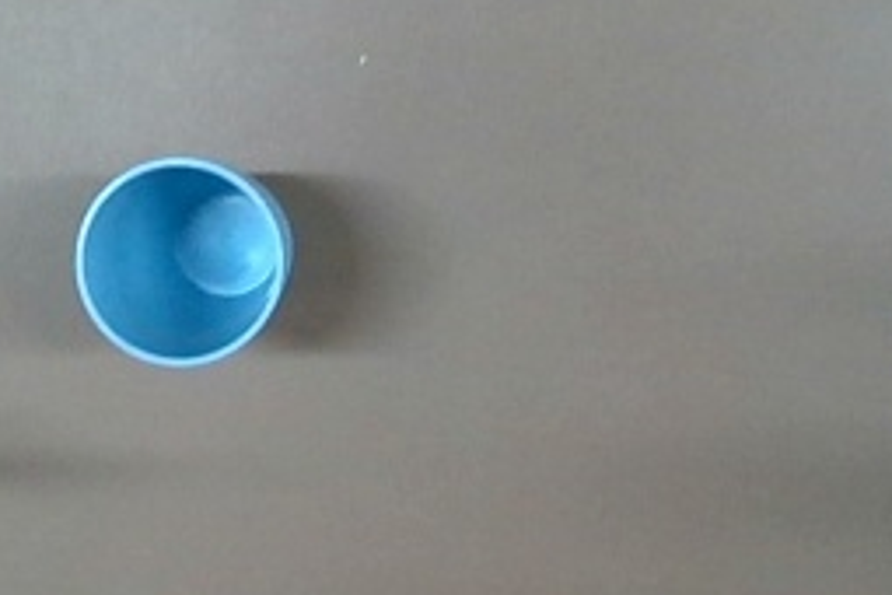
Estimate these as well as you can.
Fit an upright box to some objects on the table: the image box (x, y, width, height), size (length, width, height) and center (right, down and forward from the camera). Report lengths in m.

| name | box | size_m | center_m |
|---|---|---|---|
| blue plastic cup | [77, 158, 217, 210] | [0.079, 0.072, 0.077] | [-0.108, -0.016, 0.571] |

